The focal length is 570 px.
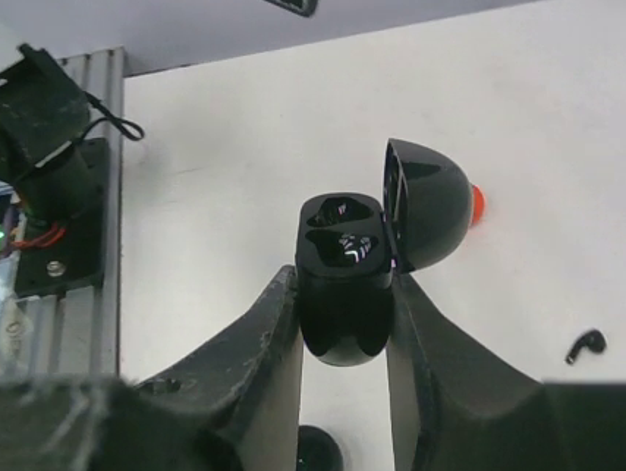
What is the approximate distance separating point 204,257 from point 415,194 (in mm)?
380

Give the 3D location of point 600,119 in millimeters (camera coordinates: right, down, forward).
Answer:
(294, -118, 559)

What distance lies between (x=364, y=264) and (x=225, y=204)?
1.365 feet

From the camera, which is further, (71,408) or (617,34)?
(617,34)

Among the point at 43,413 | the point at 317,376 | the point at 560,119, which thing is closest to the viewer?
the point at 43,413

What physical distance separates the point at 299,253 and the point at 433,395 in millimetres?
63

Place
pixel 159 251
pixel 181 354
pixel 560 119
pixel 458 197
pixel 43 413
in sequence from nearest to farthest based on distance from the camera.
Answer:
1. pixel 43 413
2. pixel 458 197
3. pixel 181 354
4. pixel 159 251
5. pixel 560 119

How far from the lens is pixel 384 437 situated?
363 mm

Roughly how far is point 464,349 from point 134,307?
40.3 centimetres

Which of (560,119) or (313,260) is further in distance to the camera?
(560,119)

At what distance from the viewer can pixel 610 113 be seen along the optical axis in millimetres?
565

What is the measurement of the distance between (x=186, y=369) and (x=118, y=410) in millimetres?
48

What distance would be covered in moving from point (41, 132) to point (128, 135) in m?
0.154

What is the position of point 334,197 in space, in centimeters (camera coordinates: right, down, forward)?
(0.6, -1.0, 14.8)

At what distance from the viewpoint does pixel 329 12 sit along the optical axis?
2.588 ft

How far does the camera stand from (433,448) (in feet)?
0.230

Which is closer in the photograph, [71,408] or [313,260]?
[71,408]

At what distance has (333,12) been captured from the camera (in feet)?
2.589

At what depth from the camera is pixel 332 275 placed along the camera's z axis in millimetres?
123

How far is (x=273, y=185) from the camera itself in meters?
0.540

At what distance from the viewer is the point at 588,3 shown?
73.4 cm

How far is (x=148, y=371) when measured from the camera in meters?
0.416

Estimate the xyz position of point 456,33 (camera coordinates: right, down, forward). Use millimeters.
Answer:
(184, -260, 710)
